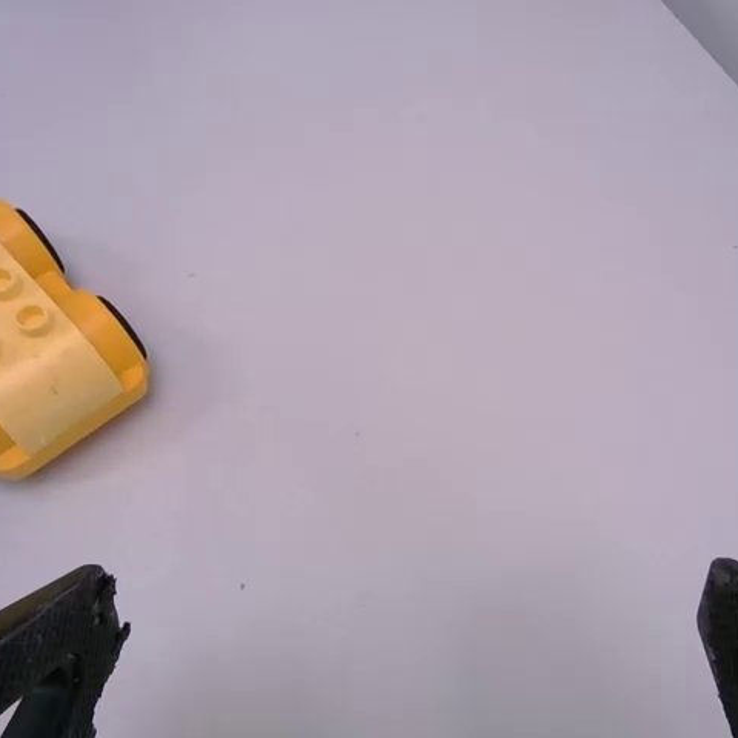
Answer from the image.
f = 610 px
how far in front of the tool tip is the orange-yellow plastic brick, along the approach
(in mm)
About 81 millimeters

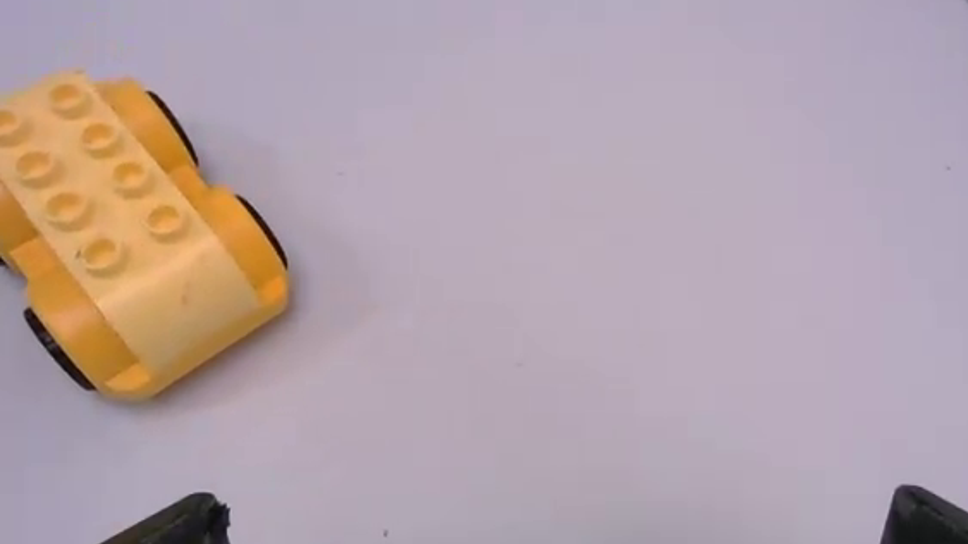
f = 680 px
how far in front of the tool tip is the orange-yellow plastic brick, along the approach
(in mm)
About 79 millimeters

